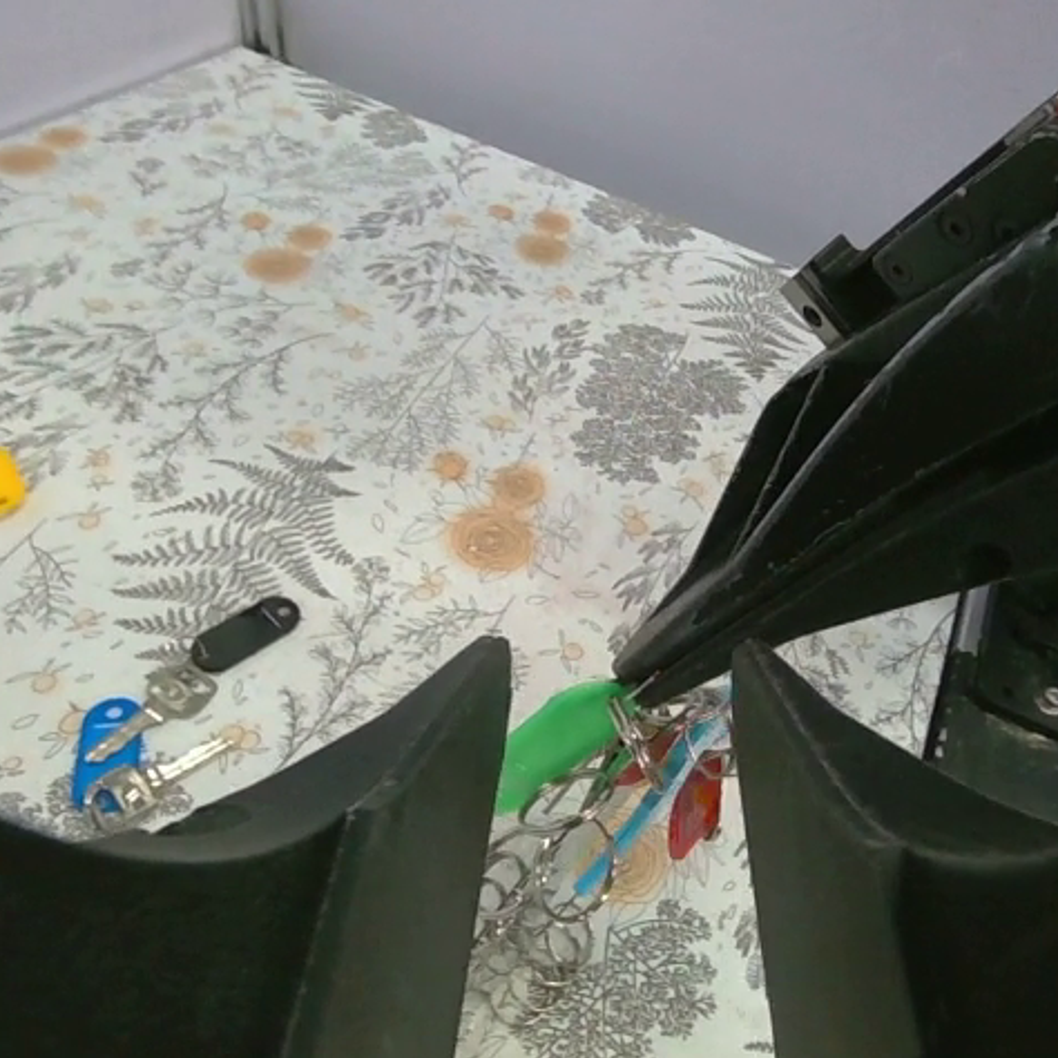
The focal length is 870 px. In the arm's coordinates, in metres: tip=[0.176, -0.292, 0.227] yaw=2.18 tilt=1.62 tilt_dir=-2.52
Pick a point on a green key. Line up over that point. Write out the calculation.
Green key: pixel (570, 731)
Where the gripper would land: (505, 1006)
Gap right in the picture ~ -0.002 m
Gap up in the picture ~ 0.009 m
Picture right, in the arm's axes = (cos(yaw), sin(yaw)) = (cos(2.18), sin(2.18)) = (-0.572, 0.820)
Picture up, in the arm's axes = (-sin(yaw), cos(yaw)) = (-0.820, -0.572)
Move = gap right * picture right + gap up * picture up = -0.002 * (-0.572, 0.820) + 0.009 * (-0.820, -0.572) = (-0.006, -0.007) m
Goal = tip + move = (0.176, -0.292) + (-0.006, -0.007) = (0.170, -0.299) m
Length of the move = sqrt((-0.006)**2 + (-0.007)**2) = 0.009 m
Lined up already (within 0.02 m)? 0.009 < 0.02, so yes
